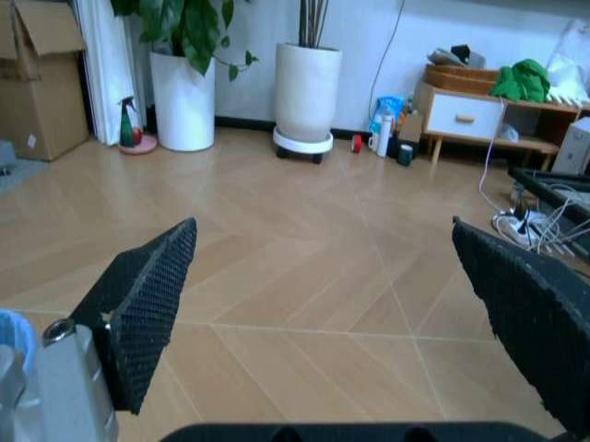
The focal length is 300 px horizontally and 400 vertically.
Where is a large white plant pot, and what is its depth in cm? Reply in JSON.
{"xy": [182, 92], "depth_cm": 170.7}
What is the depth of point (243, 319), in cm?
89.5
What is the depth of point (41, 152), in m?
1.520
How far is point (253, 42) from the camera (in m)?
2.110
